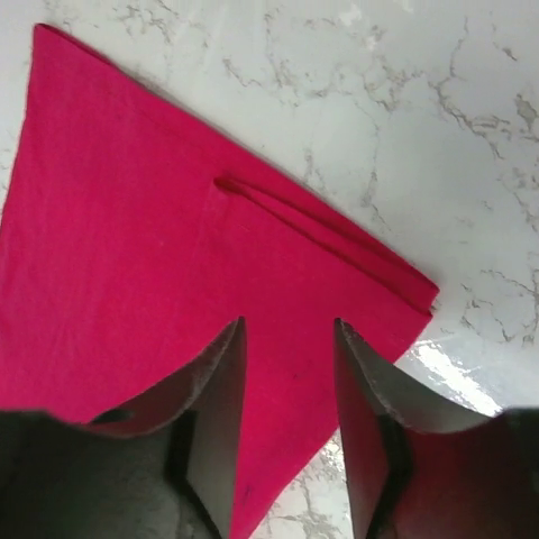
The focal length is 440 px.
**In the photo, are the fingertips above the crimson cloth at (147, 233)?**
No.

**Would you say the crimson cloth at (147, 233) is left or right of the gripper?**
Pretty sure it's left.

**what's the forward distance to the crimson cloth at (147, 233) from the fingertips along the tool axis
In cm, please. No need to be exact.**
Estimated 12 cm.

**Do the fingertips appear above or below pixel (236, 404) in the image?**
The fingertips appear above pixel (236, 404) in the image.

